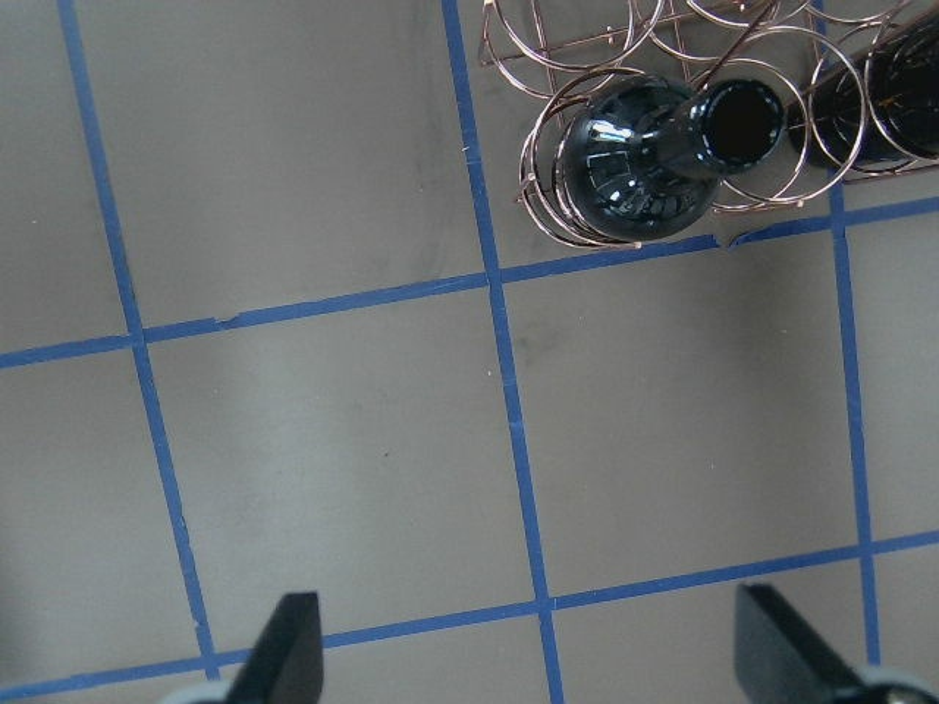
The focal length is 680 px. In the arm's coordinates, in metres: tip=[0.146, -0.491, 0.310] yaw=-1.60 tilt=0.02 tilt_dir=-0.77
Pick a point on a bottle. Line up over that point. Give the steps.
Bottle: at (647, 153)
Spot straight below the gripper: (484, 402)
Offset right in the image ~ 0.060 m
Offset up in the image ~ 0.128 m
Image right, in the arm's axes = (cos(yaw), sin(yaw)) = (cos(-1.60), sin(-1.60)) = (-0.029, -1.000)
Image up, in the arm's axes = (-sin(yaw), cos(yaw)) = (1.000, -0.029)
Move = offset right * image right + offset up * image up = 0.060 * (-0.029, -1.000) + 0.128 * (1.000, -0.029) = (0.126, -0.064) m
Goal = tip + move = (0.146, -0.491) + (0.126, -0.064) = (0.272, -0.555) m
Length of the move = sqrt(0.126**2 + (-0.064)**2) = 0.141 m
Already lined up (within 0.02 m)? 0.141 >= 0.02, so no
